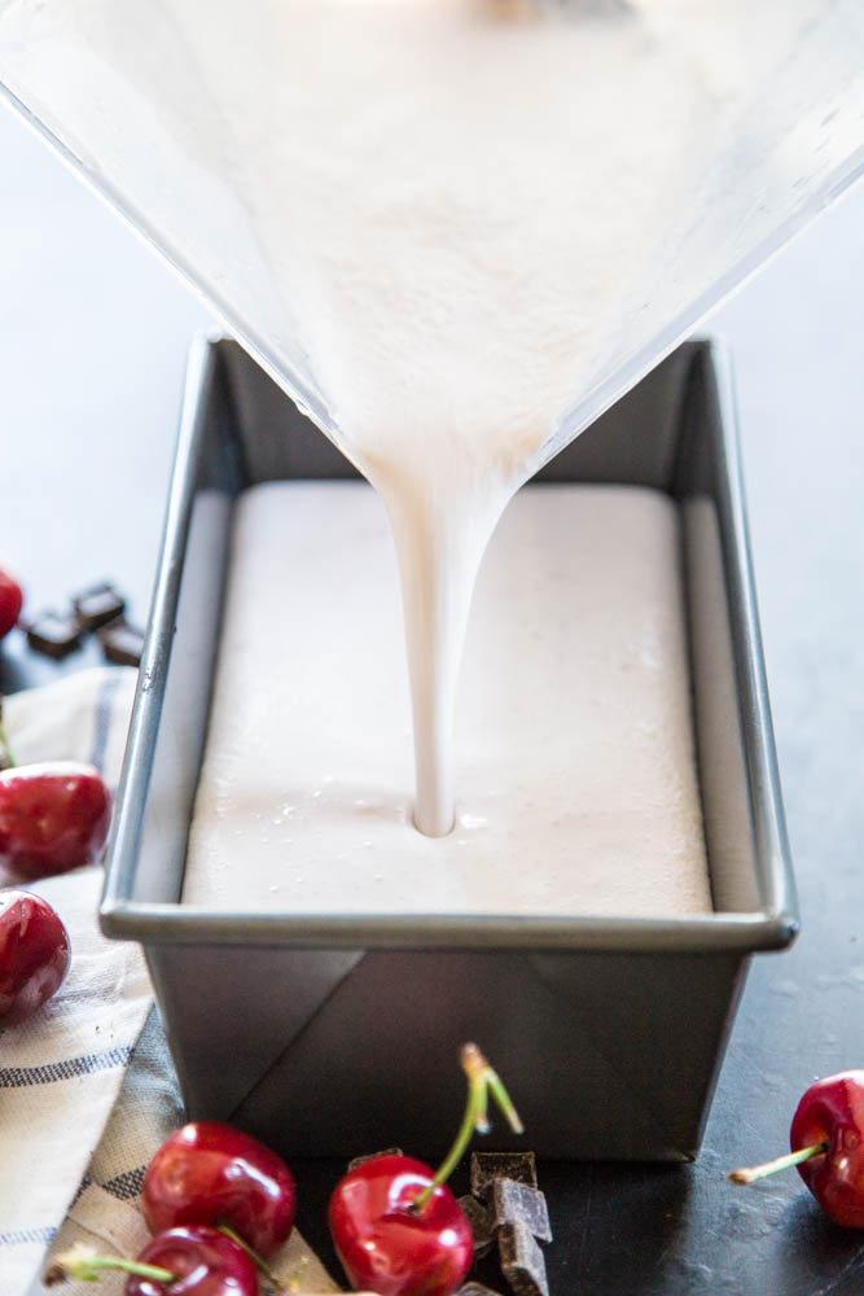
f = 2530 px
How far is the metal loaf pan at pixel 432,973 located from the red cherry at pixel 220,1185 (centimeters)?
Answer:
5.3 cm
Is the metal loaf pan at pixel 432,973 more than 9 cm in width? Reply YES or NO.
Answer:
YES
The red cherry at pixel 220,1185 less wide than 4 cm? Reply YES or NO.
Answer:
YES
